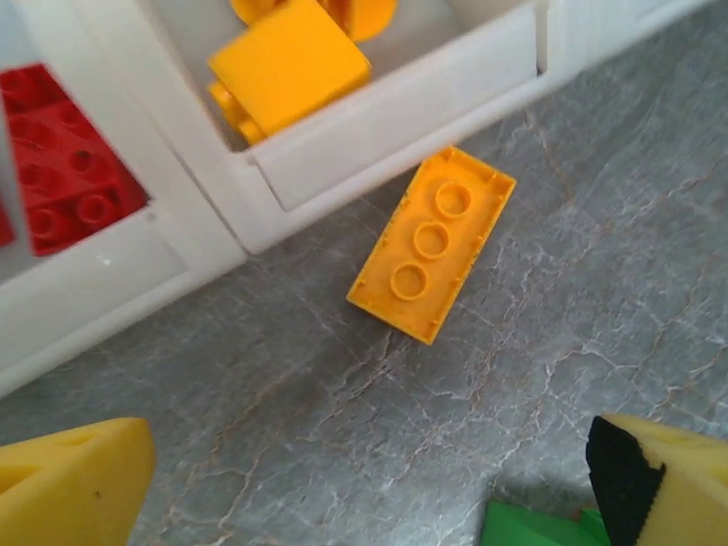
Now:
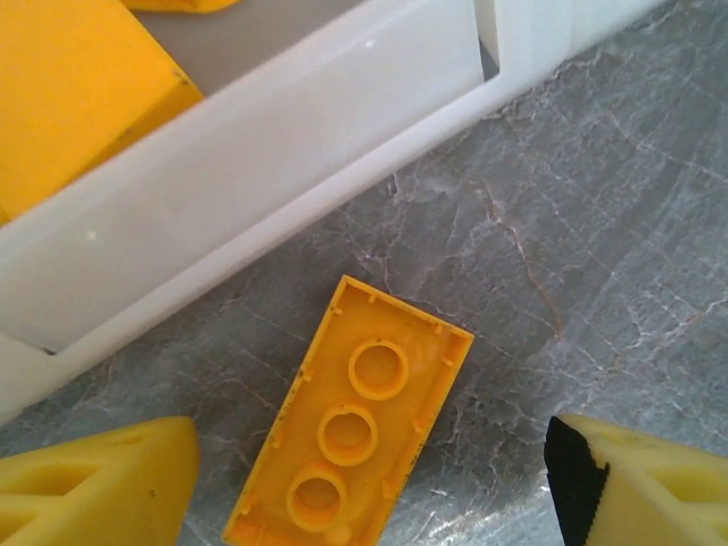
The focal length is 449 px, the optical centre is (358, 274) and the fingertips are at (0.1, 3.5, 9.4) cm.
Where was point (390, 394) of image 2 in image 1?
[461, 215]
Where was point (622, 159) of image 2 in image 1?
[612, 95]
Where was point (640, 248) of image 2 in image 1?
[624, 151]
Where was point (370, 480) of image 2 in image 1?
[444, 272]
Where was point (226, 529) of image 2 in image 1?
[351, 291]
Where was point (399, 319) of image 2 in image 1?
[467, 172]
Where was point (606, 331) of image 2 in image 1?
[601, 203]
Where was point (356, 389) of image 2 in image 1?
[439, 210]
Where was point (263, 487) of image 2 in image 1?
[376, 268]
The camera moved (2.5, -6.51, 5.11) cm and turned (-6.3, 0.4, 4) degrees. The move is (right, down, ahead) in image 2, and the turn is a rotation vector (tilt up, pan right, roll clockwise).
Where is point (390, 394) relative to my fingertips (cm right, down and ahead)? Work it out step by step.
Same point in image 1: (461, 215)
Lens distortion: small
Corrected for the turn = (461, 215) rotated by (6.3, -0.4, -4) degrees = (454, 157)
Parallax in y = 157 - 394 = -237 px
Pixels from centre = 157 - 274 = -117 px
Depth = (focal length · move down - pixels from centre · move ahead) / parallax = (449 · (-6.51) - (-117) · 5.11) / (-237) = (-2922.99 - (-597.87)) / (-237) = -2325.12 / (-237) = 9.8 cm
Right of the camera = (x - centre x) · depth / focal length = (390 - 358) · 9.8 / 449 = 0.7 cm
Down from the camera = (y - centre y) · depth / focal length = (394 - 274) · 9.8 / 449 = 2.6 cm
Offset = (right, down, depth) - fingertips = (0.7, 2.6, 9.8) - (0.1, 3.5, 9.4) = (0.6, -0.9, 0.4) cm
Is that point where the fingertips would close? maybe
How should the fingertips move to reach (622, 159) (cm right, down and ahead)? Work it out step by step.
Same point in image 1: (612, 95)
Lens distortion: small
Corrected for the turn = (612, 95) rotated by (6.3, -0.4, -4) degrees = (606, 17)
Parallax in y = 17 - 159 = -142 px
Pixels from centre = 17 - 274 = -257 px
Depth = (focal length · move down - pixels from centre · move ahead) / parallax = (449 · (-6.51) - (-257) · 5.11) / (-142) = (-2922.99 - (-1313.27)) / (-142) = -1609.72 / (-142) = 11.3 cm
Right of the camera = (x - centre x) · depth / focal length = (622 - 358) · 11.3 / 449 = 6.6 cm
Down from the camera = (y - centre y) · depth / focal length = (159 - 274) · 11.3 / 449 = -2.9 cm
Offset = (right, down, depth) - fingertips = (6.6, -2.9, 11.3) - (0.1, 3.5, 9.4) = (6.5, -6.4, 1.9) cm
Is that point where the fingertips would close? no
